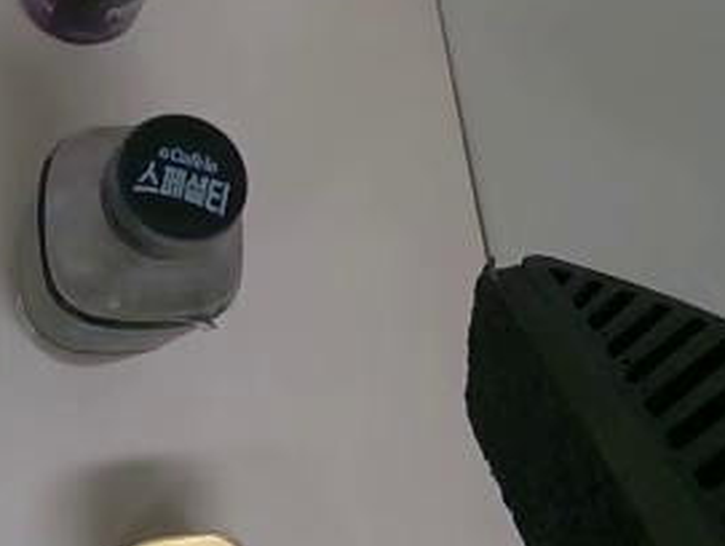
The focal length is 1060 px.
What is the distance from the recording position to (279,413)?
46.1 centimetres

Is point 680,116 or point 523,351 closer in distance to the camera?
point 523,351

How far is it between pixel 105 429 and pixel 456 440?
162 millimetres

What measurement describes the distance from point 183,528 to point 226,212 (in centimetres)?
18.7

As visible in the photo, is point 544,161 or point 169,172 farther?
point 544,161

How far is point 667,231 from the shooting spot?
1.410ft

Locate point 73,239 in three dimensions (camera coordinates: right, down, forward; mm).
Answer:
(-88, -10, 313)

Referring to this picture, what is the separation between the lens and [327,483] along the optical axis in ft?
1.522

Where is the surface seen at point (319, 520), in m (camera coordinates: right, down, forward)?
(-0.020, 0.106, 0.458)

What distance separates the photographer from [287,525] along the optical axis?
45.2 centimetres

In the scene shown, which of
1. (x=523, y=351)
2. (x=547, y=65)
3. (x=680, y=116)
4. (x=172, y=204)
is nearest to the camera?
(x=523, y=351)

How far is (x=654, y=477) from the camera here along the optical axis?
0.081 metres

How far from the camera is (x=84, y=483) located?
0.420 m

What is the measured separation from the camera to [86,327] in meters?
0.333

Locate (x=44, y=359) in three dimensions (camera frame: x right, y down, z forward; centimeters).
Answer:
(-13.2, 3.6, 42.4)

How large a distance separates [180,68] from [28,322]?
139mm

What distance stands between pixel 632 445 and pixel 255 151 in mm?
414

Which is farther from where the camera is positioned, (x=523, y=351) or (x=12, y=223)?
(x=12, y=223)

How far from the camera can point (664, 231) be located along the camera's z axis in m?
0.431

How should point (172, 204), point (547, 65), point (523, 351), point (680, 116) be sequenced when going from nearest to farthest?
point (523, 351), point (172, 204), point (680, 116), point (547, 65)

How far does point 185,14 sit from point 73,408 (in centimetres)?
19.2

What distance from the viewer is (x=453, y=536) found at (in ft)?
1.584

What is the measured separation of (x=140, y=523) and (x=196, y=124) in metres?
0.198
